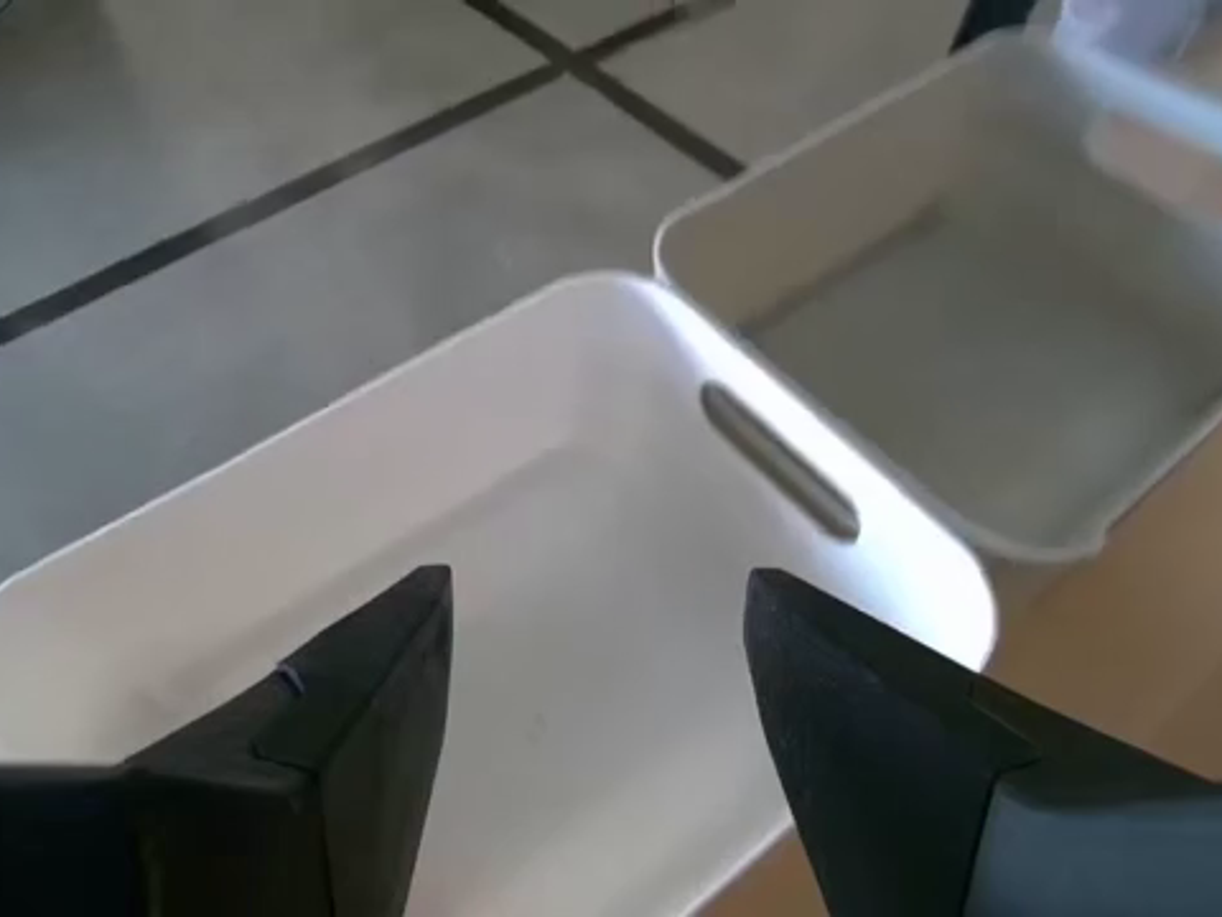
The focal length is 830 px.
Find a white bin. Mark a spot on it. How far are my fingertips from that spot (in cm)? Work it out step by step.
Where the fingertips would meet: at (614, 610), depth ≈ 11.0 cm
White bin: at (1027, 314), depth ≈ 31.6 cm
Ahead = object depth − fingertip depth = 31.6 − 11.0 = 20.6 cm
Right of the fingertips ≈ 17.9 cm
Down from the fingertips ≈ -7.8 cm
Straight-line distance = √(ahead² + right² + down²) = √(20.6² + 17.9² + (-7.8)²) = 28.4 cm
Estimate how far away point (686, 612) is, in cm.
25.4
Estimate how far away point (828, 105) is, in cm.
182.1
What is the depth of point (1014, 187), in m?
0.32
